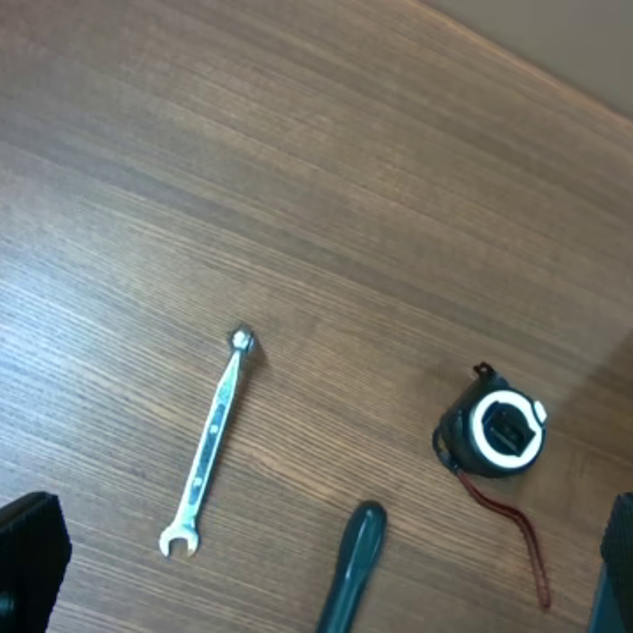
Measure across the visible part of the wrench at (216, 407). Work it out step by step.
Real size: about 12.0 cm
Endpoints: (180, 538), (238, 328)
Size in the image = sqrt((238 - 180)^2 + (538 - 328)^2) = 218 px
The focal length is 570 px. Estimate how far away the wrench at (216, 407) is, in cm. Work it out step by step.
Distance = focal length * real size / size in the image = 570 * 12.0 / 218 = 31.4 cm
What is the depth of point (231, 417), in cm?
33.0
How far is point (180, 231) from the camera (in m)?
0.354
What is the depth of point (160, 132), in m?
0.370
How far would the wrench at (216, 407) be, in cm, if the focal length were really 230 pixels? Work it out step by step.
Distance = focal length * real size / size in the image = 230 * 12.0 / 218 = 12.7 cm
